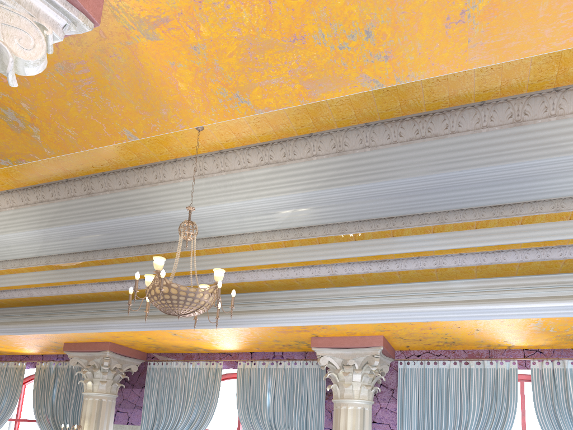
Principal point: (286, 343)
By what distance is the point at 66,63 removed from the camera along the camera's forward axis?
202cm

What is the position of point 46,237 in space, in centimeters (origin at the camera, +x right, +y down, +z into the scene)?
(-350, -156, 700)

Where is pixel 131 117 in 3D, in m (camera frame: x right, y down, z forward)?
(-0.76, -1.11, 2.35)

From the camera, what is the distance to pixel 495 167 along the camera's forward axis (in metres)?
4.65

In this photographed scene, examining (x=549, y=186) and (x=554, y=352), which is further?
(x=554, y=352)

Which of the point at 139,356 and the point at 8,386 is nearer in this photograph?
the point at 139,356

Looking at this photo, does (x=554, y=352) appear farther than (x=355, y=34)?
Yes

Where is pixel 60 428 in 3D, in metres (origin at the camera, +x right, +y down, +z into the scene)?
(-4.52, 1.68, 9.60)

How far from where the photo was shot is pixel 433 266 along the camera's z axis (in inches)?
218

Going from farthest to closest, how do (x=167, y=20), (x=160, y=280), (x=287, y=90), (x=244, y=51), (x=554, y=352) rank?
(x=554, y=352)
(x=160, y=280)
(x=287, y=90)
(x=244, y=51)
(x=167, y=20)

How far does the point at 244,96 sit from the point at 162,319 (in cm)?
526

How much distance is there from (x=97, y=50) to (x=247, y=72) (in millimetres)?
608

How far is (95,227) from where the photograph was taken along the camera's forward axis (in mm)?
6590

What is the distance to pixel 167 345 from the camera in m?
8.36

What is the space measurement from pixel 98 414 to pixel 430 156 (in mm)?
6838

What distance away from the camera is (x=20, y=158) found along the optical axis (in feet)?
9.09

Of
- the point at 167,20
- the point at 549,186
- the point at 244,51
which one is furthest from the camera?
the point at 549,186

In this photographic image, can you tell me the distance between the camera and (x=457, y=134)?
4.62m

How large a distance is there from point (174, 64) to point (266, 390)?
21.1ft

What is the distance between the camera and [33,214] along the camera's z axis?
6713mm

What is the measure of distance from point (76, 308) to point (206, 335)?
2515 millimetres

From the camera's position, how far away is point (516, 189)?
15.9ft

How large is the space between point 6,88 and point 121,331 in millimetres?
5480
